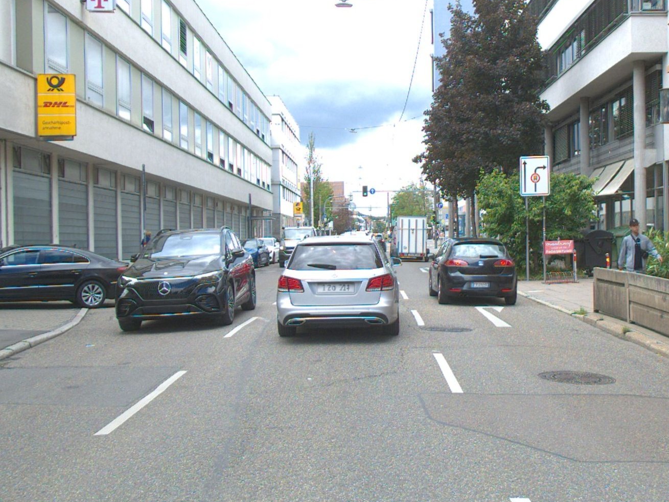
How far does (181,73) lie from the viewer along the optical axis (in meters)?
40.9

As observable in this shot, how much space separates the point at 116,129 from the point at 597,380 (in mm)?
24572

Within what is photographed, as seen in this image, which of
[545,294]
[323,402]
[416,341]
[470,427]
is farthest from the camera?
[545,294]

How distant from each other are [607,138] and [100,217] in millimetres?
20648

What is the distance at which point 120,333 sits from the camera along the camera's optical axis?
578 inches

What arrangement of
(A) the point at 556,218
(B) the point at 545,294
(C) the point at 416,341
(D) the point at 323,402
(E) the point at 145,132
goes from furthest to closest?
(E) the point at 145,132 > (A) the point at 556,218 > (B) the point at 545,294 > (C) the point at 416,341 > (D) the point at 323,402

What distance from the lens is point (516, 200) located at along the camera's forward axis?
2556 cm

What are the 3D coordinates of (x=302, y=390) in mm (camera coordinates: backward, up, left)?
(-8373, -1341, 319)

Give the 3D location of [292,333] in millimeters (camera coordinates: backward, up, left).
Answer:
(-12356, -1168, 616)

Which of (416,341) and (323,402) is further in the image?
(416,341)

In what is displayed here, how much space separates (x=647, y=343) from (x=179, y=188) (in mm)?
35137

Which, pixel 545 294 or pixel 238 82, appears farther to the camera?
pixel 238 82

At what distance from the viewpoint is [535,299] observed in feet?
62.7

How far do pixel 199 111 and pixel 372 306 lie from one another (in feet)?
116

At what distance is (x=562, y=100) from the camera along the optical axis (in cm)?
3736

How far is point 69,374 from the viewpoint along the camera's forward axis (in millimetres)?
10336

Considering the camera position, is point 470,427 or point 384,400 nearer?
point 470,427

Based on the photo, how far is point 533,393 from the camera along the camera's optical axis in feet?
26.8

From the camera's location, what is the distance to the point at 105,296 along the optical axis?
19.9 m

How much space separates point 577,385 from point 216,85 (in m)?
44.7

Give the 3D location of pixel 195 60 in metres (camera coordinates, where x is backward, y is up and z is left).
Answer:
(-44.65, 9.72, 7.42)

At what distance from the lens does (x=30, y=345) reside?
13.0m

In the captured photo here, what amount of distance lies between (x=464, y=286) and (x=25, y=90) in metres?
13.0
